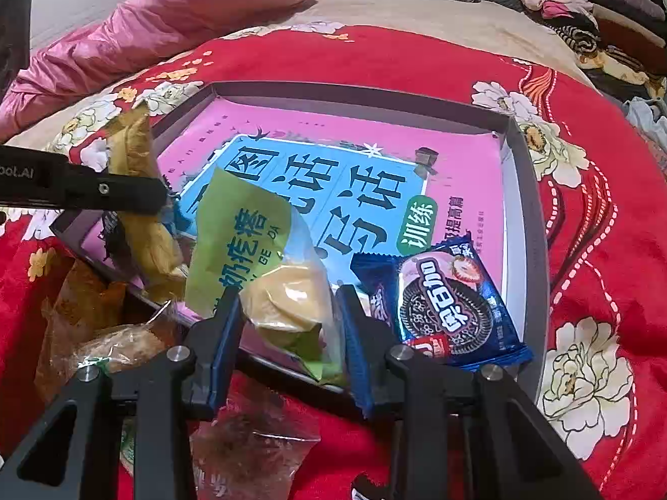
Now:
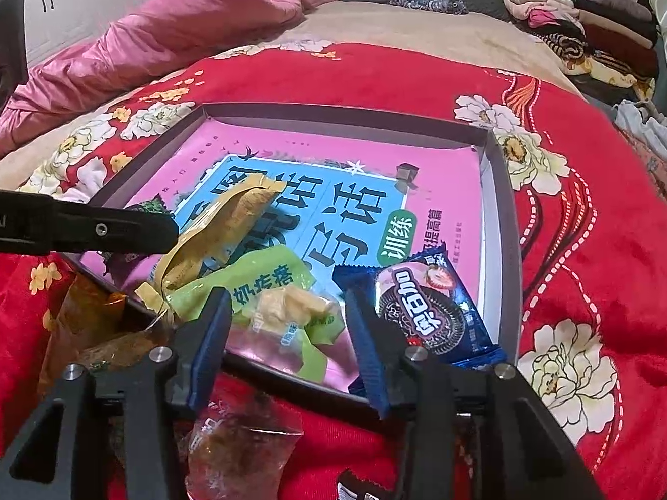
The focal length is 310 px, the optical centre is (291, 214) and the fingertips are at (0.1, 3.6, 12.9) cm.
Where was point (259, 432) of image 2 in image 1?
[271, 438]
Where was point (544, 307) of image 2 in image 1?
[567, 304]
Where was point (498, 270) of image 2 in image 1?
[522, 263]
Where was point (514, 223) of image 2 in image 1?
[540, 213]
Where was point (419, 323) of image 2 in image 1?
[445, 319]
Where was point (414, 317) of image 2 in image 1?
[440, 312]
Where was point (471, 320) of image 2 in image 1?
[499, 316]
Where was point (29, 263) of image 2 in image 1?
[29, 248]
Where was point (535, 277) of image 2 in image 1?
[558, 272]
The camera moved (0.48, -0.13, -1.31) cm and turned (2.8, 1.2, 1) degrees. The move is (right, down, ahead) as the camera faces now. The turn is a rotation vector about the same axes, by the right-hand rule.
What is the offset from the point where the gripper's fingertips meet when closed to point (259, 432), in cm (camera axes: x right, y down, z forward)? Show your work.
Same point in image 1: (271, 438)
Lens distortion: large, but it mostly cancels out here
With the camera's turn undone = (271, 438) rotated by (-2.8, -1.2, -1) degrees = (268, 463)
Disparity in y = 463 - 432 = 31 px
Pixels from centre = 463 - 214 = 249 px
Depth = (focal length * move down - pixels from centre * move ahead) / disparity = (310 * (-0.13) - 249 * (-1.31)) / 31 = (-40.3 - (-326.19)) / 31 = 285.89 / 31 = 9.2 cm
Right of the camera ~ -1.1 cm
Down from the camera ~ 8.0 cm
From the fingertips = (right, down, depth) - fingertips = (-1.1, 8.0, 9.2) - (0.1, 3.6, 12.9) = (-1.2, 4.4, -3.7) cm
Between the fingers? no
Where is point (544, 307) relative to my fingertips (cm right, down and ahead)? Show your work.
Same point in image 1: (567, 304)
Lens distortion: too large to triangulate
Depth ~ 12.5 cm
Right of the camera ~ 14.3 cm
Down from the camera ~ 5.2 cm
From the fingertips = (right, down, depth) - fingertips = (14.3, 5.2, 12.5) - (0.1, 3.6, 12.9) = (14.2, 1.6, -0.4) cm
Between the fingers? no
